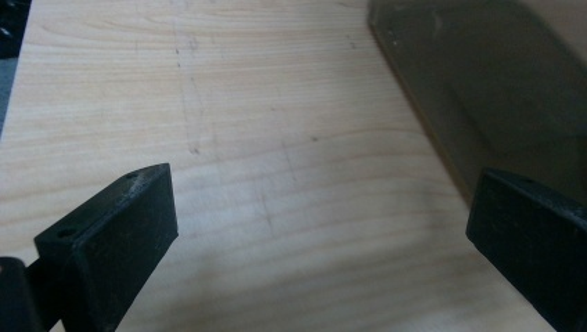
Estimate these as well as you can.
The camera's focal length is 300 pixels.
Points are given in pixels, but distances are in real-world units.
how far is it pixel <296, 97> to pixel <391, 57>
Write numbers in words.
six centimetres
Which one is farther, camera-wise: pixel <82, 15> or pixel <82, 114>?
pixel <82, 15>
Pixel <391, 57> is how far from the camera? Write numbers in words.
seventeen centimetres
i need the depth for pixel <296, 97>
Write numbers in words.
fifteen centimetres
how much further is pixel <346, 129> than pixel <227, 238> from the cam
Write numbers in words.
three centimetres
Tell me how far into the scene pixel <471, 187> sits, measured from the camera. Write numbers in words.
fourteen centimetres
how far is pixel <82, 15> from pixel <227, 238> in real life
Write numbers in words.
sixteen centimetres
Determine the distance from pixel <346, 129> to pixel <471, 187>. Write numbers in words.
six centimetres
